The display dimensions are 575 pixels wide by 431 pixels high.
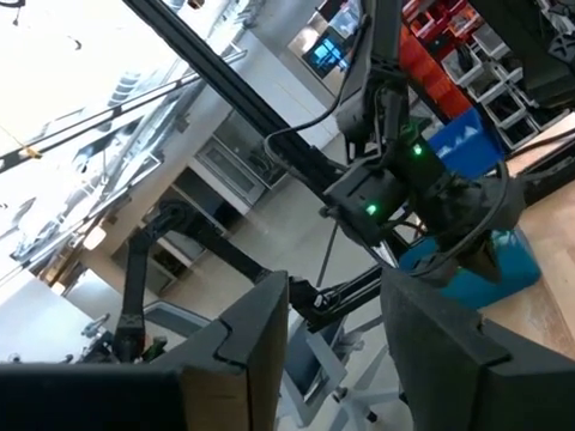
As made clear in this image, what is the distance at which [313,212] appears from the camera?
474.4cm

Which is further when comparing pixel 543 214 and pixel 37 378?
pixel 543 214

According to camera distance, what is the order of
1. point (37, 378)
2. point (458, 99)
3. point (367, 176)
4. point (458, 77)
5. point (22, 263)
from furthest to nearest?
point (22, 263), point (458, 99), point (458, 77), point (367, 176), point (37, 378)

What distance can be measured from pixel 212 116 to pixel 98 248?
2425 millimetres

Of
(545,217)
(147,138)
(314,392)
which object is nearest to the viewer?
(545,217)

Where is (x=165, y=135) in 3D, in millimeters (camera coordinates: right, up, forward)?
(-1738, 1138, 5551)

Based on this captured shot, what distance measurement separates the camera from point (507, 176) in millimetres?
385

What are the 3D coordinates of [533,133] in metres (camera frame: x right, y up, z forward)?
(1.299, 0.433, 2.000)

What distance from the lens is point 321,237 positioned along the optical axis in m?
3.919

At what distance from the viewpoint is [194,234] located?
758 mm

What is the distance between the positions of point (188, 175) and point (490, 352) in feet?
19.368

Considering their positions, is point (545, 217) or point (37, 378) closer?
point (37, 378)

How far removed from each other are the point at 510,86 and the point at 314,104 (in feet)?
11.749

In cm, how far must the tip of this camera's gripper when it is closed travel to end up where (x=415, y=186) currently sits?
34.0

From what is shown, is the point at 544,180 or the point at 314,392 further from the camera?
the point at 314,392

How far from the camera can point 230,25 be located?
16.744 feet

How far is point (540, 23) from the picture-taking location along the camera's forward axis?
1.591 ft

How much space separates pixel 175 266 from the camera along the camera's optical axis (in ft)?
18.523

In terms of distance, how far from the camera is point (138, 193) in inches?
219.40

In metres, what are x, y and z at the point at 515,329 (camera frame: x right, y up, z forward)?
(0.273, -0.137, 0.452)

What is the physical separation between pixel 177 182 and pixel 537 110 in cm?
474.2

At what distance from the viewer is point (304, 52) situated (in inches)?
197.85

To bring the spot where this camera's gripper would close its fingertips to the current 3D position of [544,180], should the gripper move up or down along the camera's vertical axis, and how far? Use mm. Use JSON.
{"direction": "up", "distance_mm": 73}

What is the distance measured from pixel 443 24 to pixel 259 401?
7.664 ft

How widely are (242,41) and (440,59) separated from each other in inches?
148.74

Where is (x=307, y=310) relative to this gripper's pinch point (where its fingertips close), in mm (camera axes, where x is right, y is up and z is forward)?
(29, -182, 706)

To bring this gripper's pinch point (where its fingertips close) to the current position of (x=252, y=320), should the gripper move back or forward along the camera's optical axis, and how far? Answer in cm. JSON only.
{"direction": "back", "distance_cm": 3.6}
